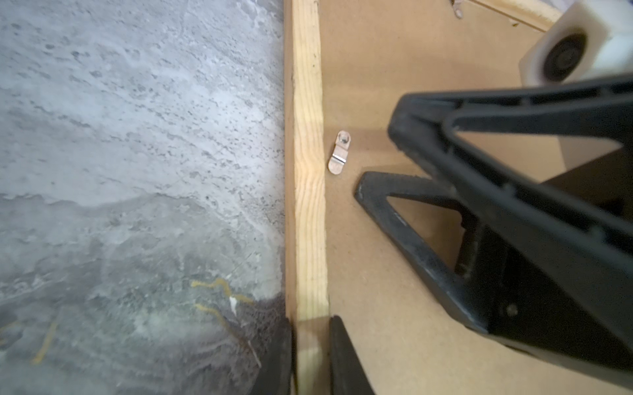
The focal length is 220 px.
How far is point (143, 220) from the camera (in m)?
0.093
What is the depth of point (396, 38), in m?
0.140
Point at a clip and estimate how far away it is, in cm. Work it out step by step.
Position in the image: (340, 152)
Edges: (333, 173), (347, 132)
Apparent span = sqrt((347 - 333)^2 + (173 - 132)^2) = 43 px
Physical span: about 2.3 cm
Distance = focal length * physical span / apparent span = 220 * 2.3 / 43 = 11.8 cm
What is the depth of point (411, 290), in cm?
11.7
